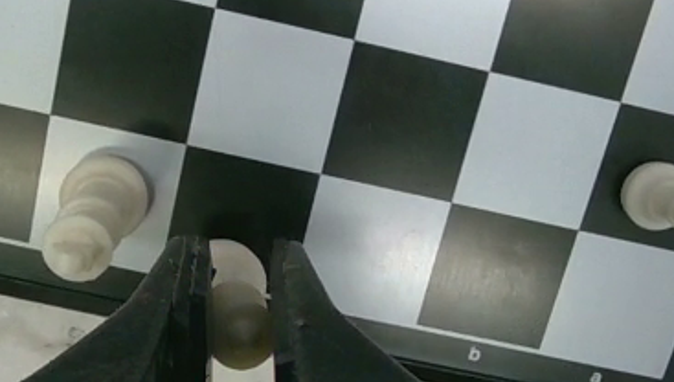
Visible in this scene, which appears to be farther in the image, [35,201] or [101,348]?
[35,201]

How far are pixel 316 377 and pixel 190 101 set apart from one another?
106mm

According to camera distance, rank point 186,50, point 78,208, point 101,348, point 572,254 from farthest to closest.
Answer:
point 572,254 > point 186,50 > point 78,208 > point 101,348

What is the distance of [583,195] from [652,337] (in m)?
0.042

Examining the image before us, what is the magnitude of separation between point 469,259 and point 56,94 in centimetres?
10.4

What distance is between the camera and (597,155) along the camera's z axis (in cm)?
19.0

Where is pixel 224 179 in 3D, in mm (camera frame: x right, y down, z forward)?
(-26, -3, 183)

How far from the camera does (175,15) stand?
172mm

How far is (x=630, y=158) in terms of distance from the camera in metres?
0.191

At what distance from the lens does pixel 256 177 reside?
0.184m

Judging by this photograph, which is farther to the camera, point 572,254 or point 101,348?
point 572,254

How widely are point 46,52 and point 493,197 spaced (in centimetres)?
10.7

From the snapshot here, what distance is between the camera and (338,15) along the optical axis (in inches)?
6.91

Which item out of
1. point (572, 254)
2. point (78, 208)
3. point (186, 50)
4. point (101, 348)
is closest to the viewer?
point (101, 348)

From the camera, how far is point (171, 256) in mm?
136

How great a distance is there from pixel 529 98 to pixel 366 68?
0.038m

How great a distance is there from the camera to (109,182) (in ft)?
0.557

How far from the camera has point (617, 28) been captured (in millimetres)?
182

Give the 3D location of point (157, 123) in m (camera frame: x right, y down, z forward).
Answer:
(-0.041, -0.015, 0.178)

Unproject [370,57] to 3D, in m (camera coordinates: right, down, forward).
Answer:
(0.007, -0.030, 0.179)

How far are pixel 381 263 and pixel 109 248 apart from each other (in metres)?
0.070

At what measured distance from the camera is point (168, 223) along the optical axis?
18.5cm

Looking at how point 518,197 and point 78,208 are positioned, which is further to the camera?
point 518,197
